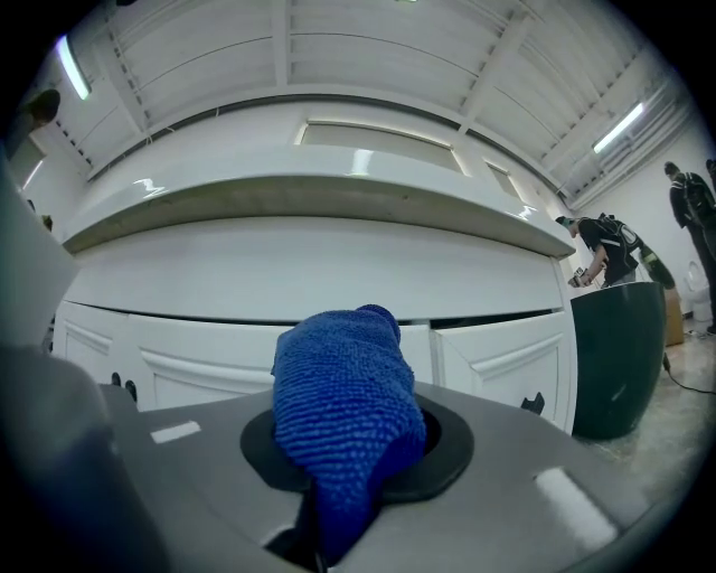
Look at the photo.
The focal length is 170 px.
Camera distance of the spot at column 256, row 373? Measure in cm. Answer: About 10 centimeters.
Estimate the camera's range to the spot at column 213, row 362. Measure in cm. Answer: About 9 centimeters.
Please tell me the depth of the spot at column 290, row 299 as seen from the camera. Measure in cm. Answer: About 12 centimeters.
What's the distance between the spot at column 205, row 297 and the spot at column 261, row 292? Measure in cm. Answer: About 5 centimeters.
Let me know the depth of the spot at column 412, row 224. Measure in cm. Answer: About 15 centimeters.
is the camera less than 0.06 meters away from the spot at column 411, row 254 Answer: No.
